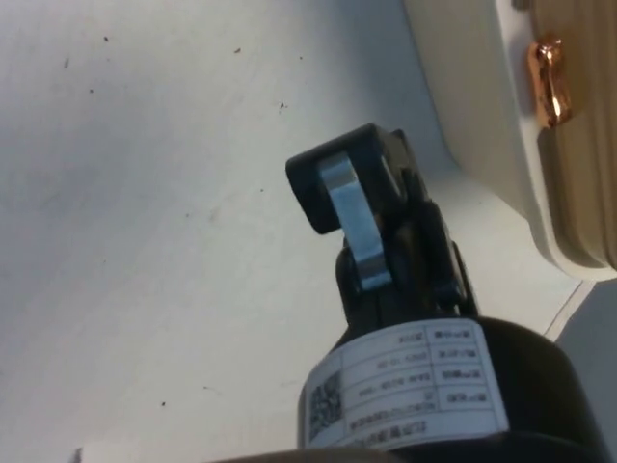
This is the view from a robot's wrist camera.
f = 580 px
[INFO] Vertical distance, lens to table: 349 millimetres
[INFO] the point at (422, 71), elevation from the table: 0 millimetres
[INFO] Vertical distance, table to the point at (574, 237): 133 millimetres
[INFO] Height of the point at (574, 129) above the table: 147 millimetres
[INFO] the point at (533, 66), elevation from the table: 142 millimetres
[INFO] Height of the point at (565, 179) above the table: 134 millimetres
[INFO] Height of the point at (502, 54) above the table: 129 millimetres
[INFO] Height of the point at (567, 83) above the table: 149 millimetres
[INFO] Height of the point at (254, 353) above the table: 0 millimetres
